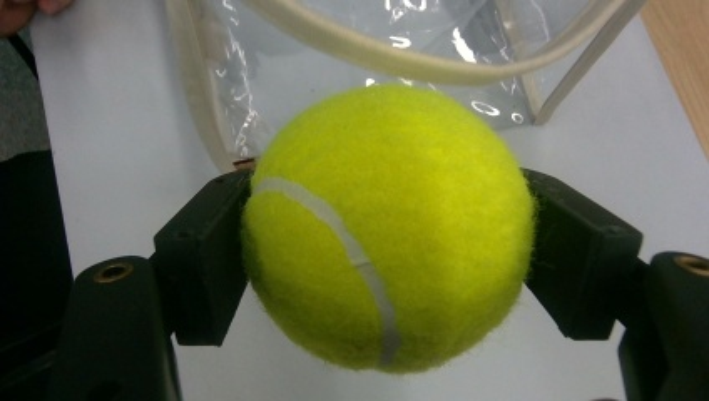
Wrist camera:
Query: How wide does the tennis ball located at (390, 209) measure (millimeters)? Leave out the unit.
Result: 66
